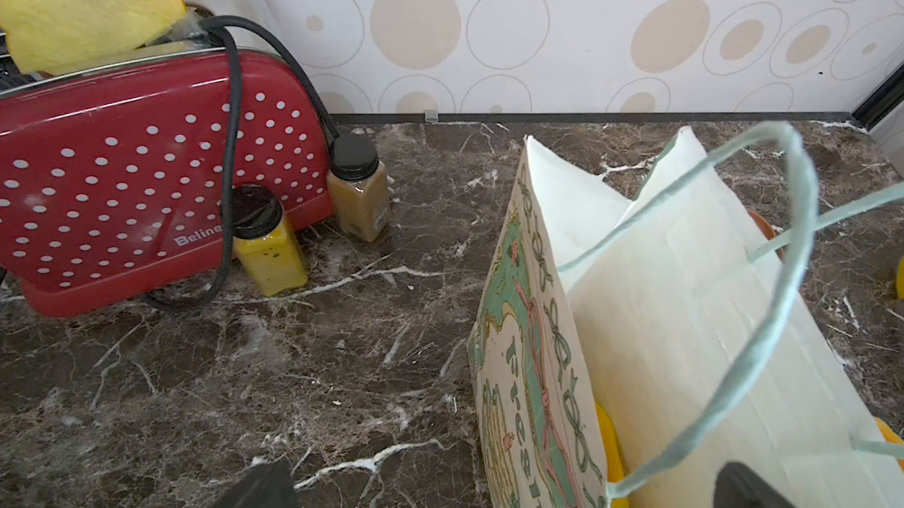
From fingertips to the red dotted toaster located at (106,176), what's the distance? The gap is 35.5 cm.
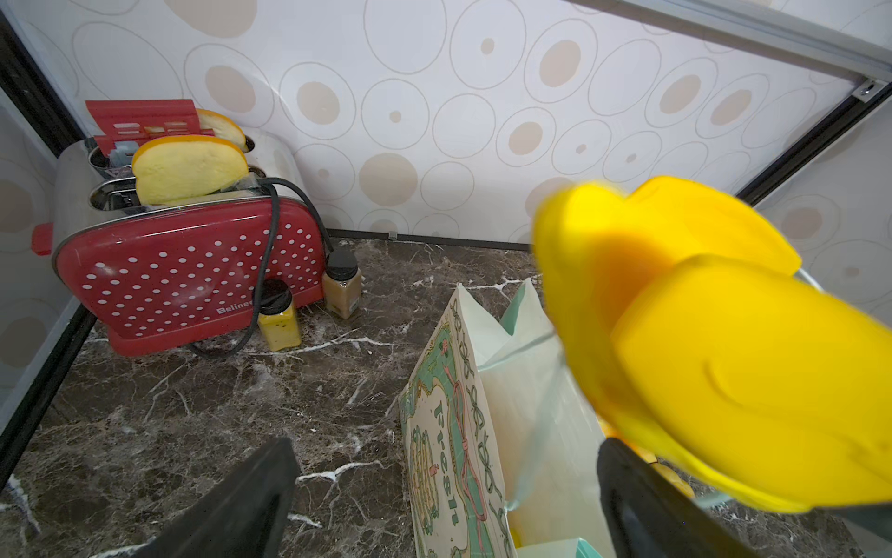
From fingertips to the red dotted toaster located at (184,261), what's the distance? The gap is 36.8 cm.
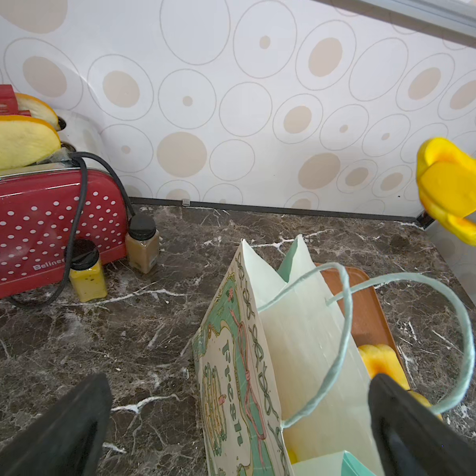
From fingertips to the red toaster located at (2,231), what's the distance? The gap is 37.8 cm.
